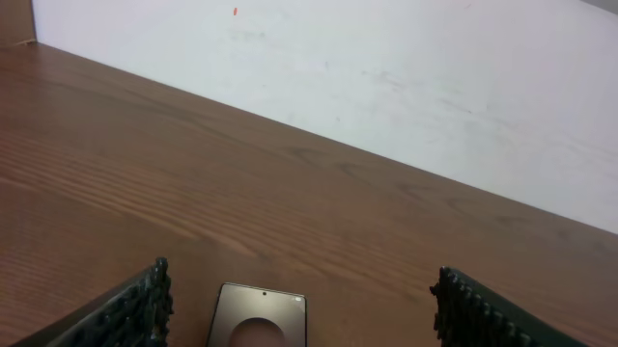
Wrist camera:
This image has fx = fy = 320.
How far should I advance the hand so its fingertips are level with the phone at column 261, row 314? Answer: Around 4.2 inches forward.
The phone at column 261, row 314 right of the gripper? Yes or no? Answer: no
